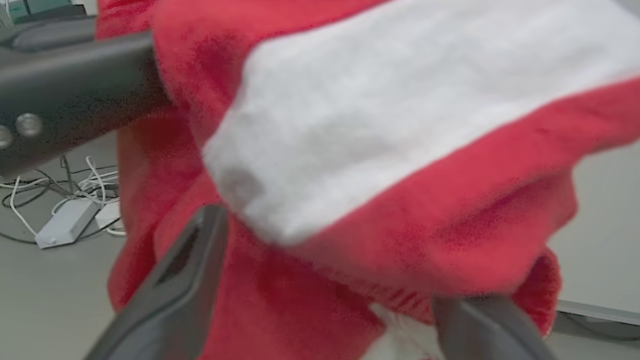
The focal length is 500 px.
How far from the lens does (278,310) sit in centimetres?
10.6

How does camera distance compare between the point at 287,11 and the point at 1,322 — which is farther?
the point at 1,322

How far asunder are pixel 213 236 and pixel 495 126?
0.06 meters

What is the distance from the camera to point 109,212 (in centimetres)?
128.0

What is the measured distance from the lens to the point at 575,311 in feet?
2.23

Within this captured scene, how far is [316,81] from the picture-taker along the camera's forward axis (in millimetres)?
77

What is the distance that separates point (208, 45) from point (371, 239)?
45 mm

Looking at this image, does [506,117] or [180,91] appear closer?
[506,117]

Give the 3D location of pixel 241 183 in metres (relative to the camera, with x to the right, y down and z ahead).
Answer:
(-0.013, 0.001, 0.081)

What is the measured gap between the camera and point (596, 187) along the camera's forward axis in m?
0.59

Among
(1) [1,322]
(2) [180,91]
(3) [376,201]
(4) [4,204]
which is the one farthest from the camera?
(4) [4,204]

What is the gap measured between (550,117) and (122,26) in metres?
0.10

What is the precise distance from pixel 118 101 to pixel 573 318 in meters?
0.81

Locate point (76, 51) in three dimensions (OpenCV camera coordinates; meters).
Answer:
(-0.051, -0.027, 0.104)

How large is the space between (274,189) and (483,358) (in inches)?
1.61

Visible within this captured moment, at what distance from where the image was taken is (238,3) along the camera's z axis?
8.9 centimetres

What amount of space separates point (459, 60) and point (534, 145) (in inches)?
0.69

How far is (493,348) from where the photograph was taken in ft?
0.23

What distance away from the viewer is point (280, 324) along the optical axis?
106 millimetres

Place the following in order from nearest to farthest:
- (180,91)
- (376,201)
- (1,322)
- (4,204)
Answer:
1. (376,201)
2. (180,91)
3. (1,322)
4. (4,204)

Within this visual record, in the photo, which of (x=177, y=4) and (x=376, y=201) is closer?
(x=376, y=201)

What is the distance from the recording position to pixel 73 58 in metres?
0.10

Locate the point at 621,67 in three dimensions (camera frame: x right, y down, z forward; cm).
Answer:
(4.5, -1.7, 7.2)
